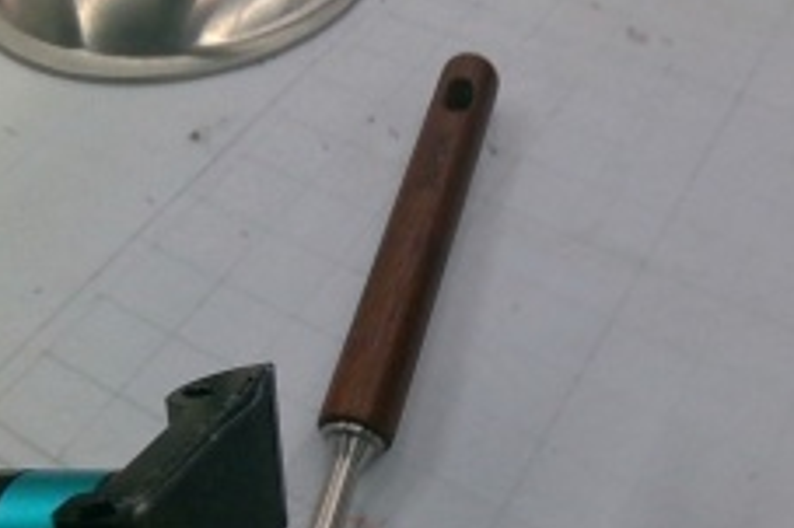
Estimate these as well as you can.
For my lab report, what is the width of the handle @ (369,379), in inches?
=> 0.6in.
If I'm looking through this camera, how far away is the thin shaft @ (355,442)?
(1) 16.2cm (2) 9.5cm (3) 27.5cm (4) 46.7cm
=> (1) 16.2cm
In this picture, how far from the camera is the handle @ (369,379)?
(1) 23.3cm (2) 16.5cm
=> (2) 16.5cm
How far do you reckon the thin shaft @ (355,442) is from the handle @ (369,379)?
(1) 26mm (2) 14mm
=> (2) 14mm
